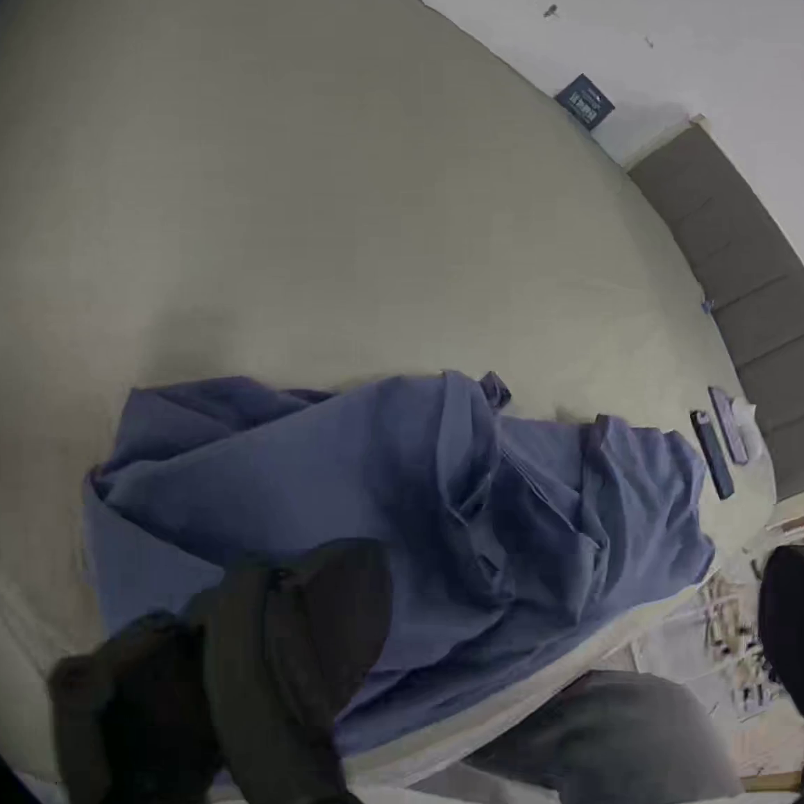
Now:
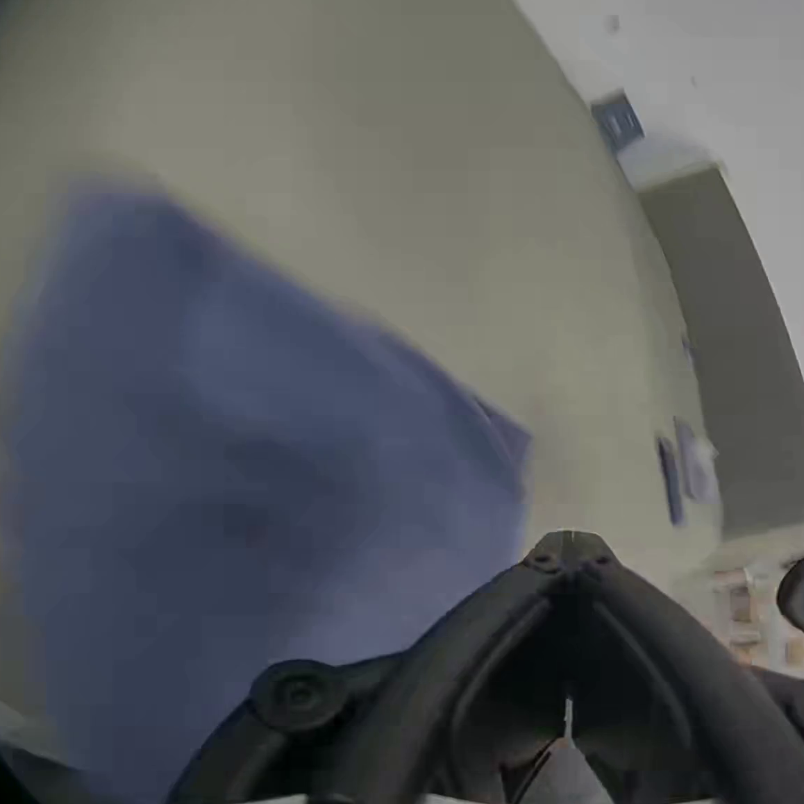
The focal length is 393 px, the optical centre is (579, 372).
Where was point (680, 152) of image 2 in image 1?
[656, 116]
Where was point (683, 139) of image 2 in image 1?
[655, 102]
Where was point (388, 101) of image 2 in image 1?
[308, 134]
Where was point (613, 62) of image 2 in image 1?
[564, 47]
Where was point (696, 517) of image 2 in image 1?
[745, 481]
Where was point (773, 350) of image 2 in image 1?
[795, 294]
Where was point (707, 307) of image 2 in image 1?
[718, 265]
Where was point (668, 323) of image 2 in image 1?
[681, 290]
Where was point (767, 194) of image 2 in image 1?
[753, 137]
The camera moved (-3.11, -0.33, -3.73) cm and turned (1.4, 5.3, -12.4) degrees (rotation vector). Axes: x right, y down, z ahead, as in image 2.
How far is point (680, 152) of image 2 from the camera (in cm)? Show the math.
Same point in image 1: (656, 116)
Lens distortion: too large to triangulate
Depth by eye ≈ 118.9 cm
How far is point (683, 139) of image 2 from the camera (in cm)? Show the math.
Same point in image 1: (655, 102)
Lens distortion: too large to triangulate
Depth by eye ≈ 114.3 cm
